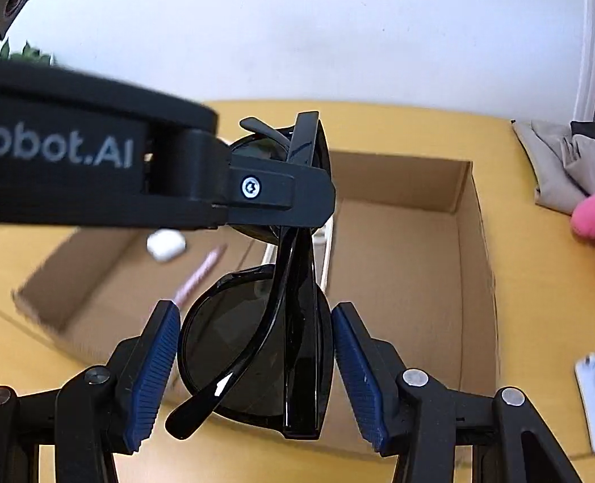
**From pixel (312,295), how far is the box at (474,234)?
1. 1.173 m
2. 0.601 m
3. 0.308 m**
3

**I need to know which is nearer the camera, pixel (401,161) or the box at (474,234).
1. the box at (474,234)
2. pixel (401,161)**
1

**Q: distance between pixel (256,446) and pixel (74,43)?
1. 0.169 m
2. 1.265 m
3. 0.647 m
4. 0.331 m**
2

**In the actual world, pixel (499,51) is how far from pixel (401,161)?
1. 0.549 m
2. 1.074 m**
1

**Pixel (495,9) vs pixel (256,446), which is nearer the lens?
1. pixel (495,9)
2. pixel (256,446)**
2

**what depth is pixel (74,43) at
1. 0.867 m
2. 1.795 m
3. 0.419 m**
1

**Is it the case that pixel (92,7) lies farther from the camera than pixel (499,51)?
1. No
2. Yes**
2

